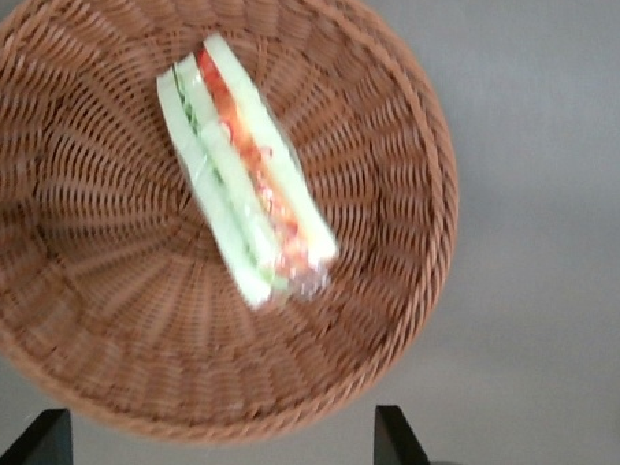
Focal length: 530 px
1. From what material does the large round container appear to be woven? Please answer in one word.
Wicker
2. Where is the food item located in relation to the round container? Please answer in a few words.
Inside the round container
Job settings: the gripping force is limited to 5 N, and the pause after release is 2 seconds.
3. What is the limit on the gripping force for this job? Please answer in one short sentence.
The gripping force is limited to 5 N.
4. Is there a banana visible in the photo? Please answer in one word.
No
5. Say which is more distant from the camera: the point at (277,45) or the point at (4,34). Answer in a sentence.
Depth comparison of the point at (277,45) and the point at (4,34): the farther is the point at (277,45).
6. Is the sandwich at (247,188) farther from the camera than the point at (457,289), or is it the other way around? Answer in a sentence.
From the camera's viewpoint, the farther of the sandwich at (247,188) and the point at (457,289) is the point at (457,289).
